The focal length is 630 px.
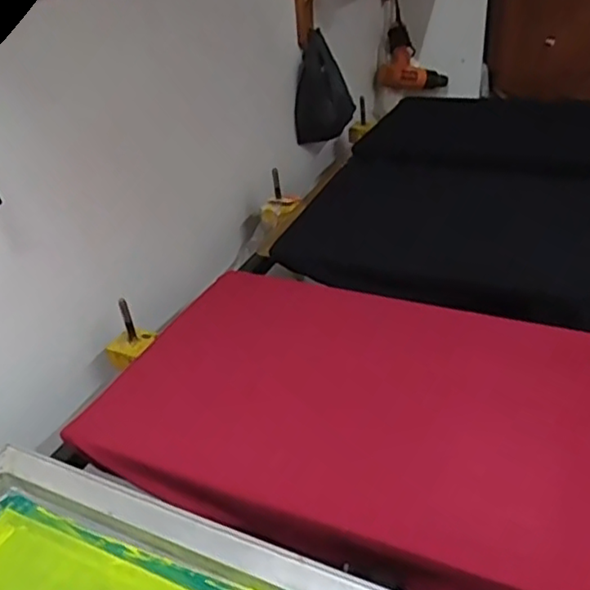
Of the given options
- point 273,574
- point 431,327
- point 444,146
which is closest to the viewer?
point 273,574

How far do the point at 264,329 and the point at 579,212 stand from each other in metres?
0.719

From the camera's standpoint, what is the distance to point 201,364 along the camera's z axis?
32.37 inches

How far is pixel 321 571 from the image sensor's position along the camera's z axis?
0.567 metres

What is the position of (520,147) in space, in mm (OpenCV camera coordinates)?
(434, -283, 1211)

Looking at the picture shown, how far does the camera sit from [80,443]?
0.784 meters

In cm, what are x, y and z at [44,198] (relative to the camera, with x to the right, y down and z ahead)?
(-46.6, -17.9, 117.2)

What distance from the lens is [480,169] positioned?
1.275 m

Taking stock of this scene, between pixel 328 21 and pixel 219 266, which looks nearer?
pixel 219 266

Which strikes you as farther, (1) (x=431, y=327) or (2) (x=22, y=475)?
(1) (x=431, y=327)

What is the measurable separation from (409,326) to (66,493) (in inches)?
18.67

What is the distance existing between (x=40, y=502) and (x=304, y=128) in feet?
3.620

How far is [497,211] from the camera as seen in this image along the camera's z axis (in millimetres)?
1320

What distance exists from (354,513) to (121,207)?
861mm

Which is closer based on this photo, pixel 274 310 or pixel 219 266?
pixel 274 310

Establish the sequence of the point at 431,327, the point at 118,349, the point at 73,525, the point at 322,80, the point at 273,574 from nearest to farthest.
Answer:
the point at 273,574, the point at 73,525, the point at 431,327, the point at 118,349, the point at 322,80

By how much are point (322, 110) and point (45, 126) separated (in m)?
0.638

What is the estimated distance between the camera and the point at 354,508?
0.648 metres

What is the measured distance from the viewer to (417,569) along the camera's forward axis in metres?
0.619

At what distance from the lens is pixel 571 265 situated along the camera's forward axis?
4.410 feet

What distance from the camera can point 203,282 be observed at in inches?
55.04

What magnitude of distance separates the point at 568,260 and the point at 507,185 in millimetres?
222

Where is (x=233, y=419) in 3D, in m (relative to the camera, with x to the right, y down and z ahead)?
(-0.072, 0.146, 0.736)
